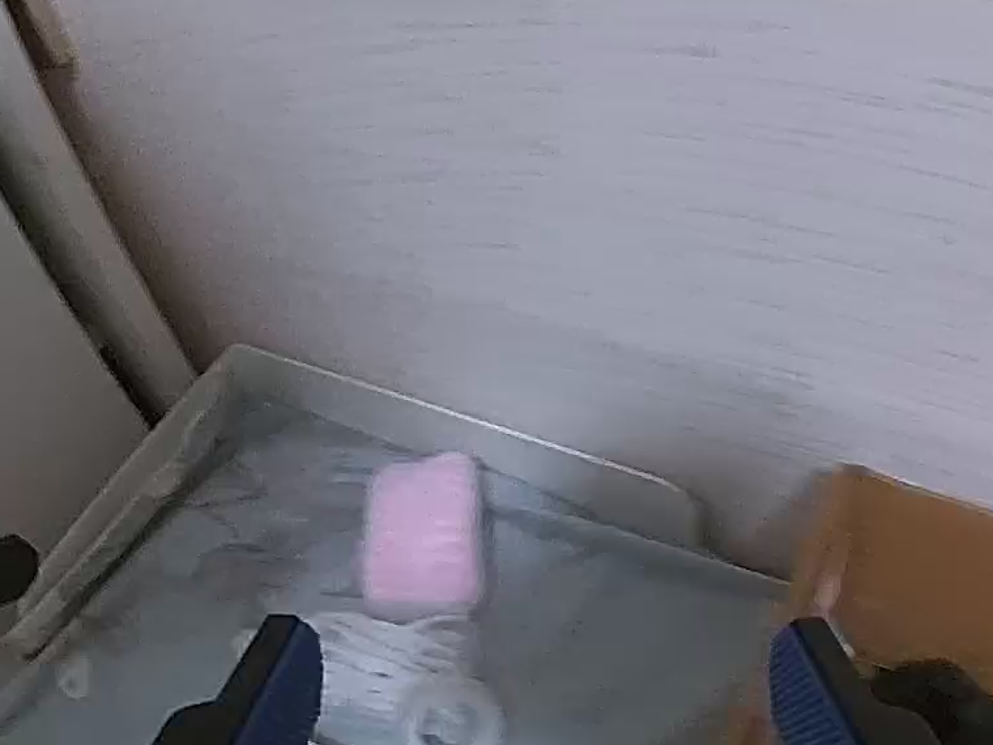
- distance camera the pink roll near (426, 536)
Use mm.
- Estimated at 331 millimetres.
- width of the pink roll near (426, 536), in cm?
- I'd estimate 5.3 centimetres.
